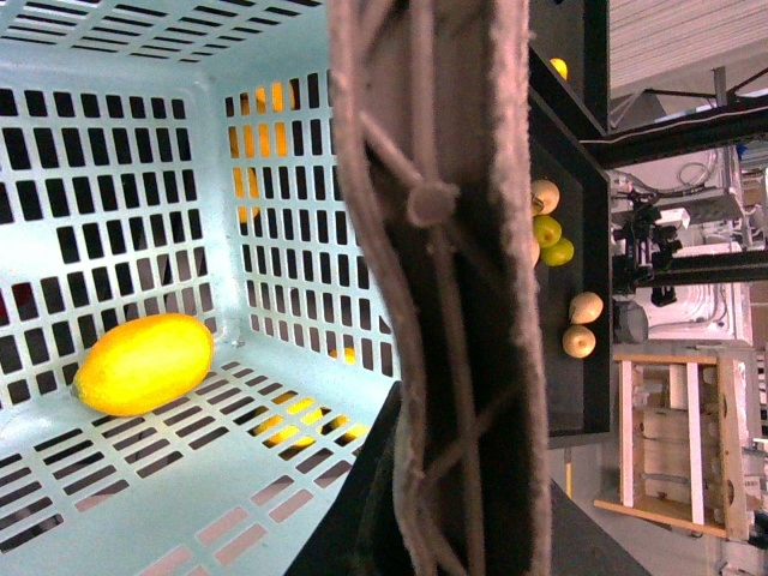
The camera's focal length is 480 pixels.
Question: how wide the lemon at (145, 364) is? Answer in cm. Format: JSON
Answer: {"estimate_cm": 5.5}

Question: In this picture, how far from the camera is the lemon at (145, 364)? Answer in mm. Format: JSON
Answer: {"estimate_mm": 281}

